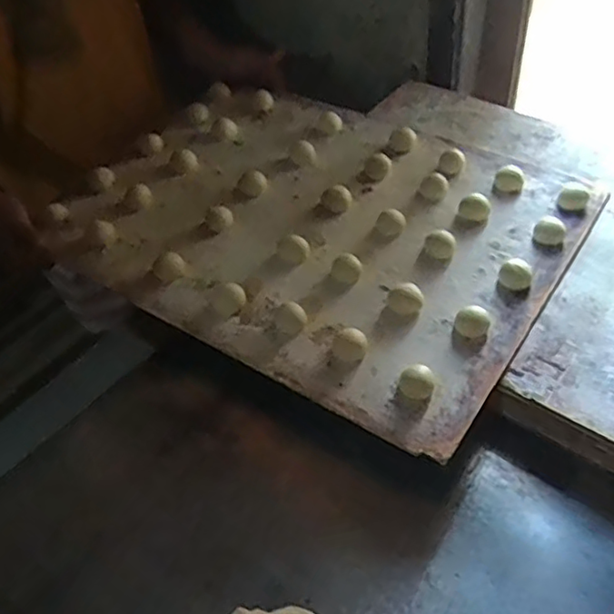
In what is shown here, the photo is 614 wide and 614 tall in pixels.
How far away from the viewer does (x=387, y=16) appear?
1.004 m

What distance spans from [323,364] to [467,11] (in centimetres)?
65.7

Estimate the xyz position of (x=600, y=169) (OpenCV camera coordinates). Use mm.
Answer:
(360, -168, 761)

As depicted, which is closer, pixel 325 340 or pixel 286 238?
pixel 325 340

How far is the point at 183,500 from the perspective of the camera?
1.954ft

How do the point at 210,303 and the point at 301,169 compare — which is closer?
the point at 210,303

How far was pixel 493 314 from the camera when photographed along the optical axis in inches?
24.09

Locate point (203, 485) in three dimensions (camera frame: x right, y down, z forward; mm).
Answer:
(-100, 172, 607)

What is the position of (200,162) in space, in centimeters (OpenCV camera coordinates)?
(-14.4, -19.6, 85.4)

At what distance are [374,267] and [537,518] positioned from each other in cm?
29.5

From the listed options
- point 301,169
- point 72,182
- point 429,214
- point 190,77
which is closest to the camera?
point 429,214

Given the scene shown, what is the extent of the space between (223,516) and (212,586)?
0.067m

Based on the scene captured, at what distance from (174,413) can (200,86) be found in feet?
2.649

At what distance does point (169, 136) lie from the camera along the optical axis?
2.978 ft

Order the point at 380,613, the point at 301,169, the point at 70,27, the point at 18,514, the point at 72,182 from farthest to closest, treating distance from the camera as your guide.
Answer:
the point at 72,182 → the point at 70,27 → the point at 301,169 → the point at 18,514 → the point at 380,613

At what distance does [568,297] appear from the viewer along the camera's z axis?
0.635 metres

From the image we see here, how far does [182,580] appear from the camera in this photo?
536mm

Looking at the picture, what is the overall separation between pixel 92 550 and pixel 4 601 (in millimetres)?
76

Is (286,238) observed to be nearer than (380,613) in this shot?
No

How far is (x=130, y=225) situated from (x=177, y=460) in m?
0.316

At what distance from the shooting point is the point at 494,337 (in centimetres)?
59.7

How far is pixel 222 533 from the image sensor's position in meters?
0.569

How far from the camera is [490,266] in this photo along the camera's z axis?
2.197ft
